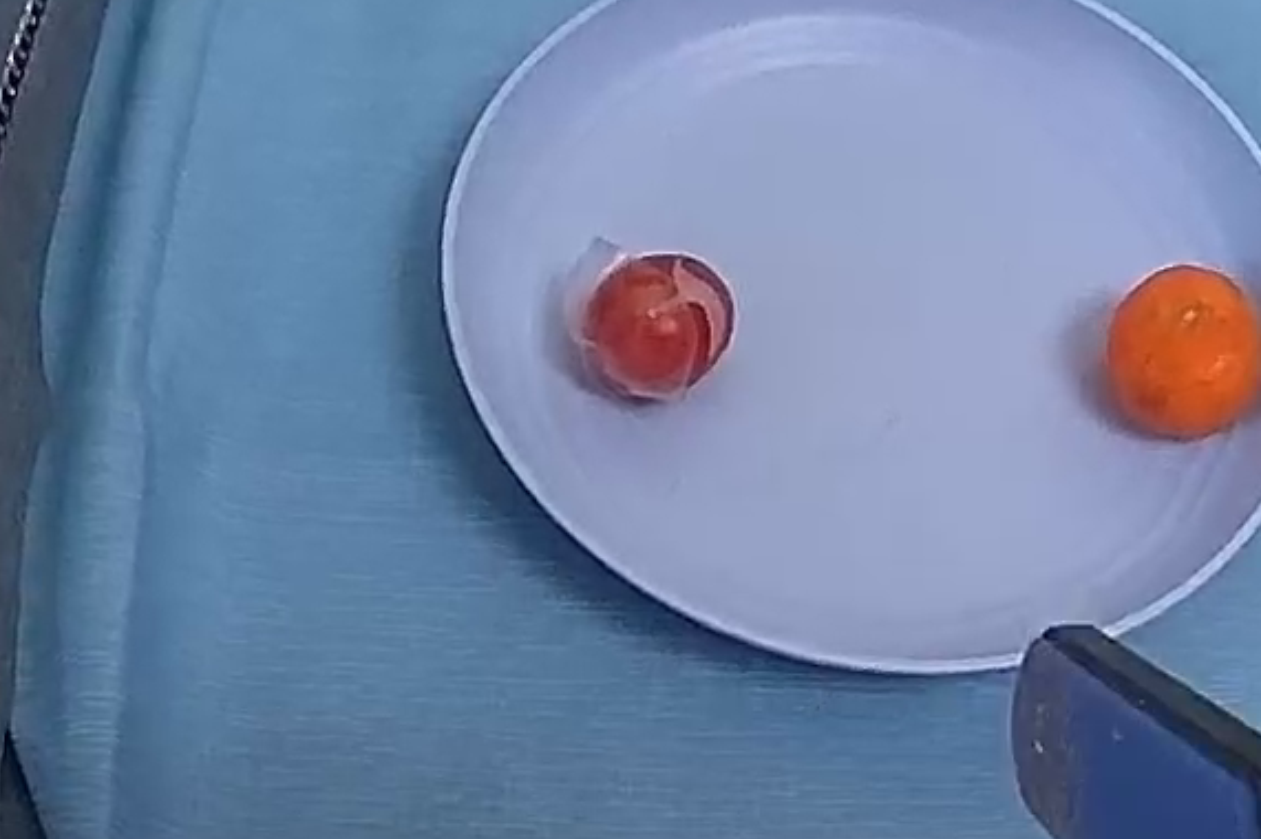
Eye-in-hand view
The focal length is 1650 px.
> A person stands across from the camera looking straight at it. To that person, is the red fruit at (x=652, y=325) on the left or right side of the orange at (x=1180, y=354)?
right
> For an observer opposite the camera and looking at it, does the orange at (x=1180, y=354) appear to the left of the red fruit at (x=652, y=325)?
yes
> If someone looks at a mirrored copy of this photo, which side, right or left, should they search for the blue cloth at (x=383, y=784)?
right
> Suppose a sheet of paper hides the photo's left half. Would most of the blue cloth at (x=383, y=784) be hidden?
yes
